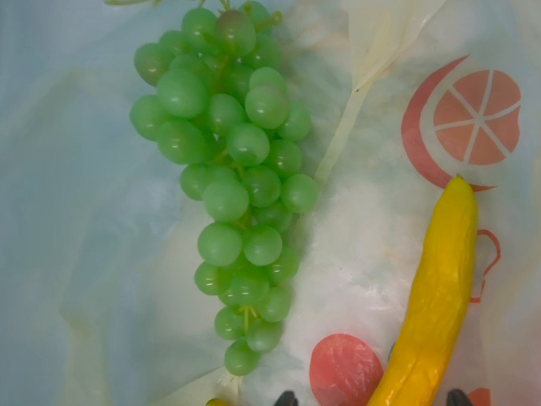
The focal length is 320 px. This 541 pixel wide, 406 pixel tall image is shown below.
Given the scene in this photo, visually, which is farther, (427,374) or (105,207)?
(105,207)

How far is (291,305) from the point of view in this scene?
0.616 feet

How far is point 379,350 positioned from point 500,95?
13.7cm

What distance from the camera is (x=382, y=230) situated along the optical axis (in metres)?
0.16

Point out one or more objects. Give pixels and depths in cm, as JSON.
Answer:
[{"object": "curved yellow plastic banana", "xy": [427, 325], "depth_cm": 12.0}]

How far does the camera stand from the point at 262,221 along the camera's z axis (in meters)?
0.17

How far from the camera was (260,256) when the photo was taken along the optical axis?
160mm

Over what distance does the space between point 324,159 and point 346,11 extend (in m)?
0.08

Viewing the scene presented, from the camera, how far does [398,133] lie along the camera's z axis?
16.2cm

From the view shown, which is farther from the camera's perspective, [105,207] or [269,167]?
[105,207]

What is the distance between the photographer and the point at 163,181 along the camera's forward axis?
0.25 meters

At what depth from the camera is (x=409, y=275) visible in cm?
15.1

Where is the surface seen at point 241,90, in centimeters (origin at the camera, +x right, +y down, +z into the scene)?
(-1.1, -5.1, 17.0)

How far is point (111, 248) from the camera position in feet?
0.89

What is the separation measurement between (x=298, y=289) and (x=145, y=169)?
5.46 inches

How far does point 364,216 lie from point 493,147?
0.239ft

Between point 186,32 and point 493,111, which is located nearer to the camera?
point 493,111

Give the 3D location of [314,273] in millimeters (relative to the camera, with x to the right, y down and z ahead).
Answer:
(26, 38, 181)
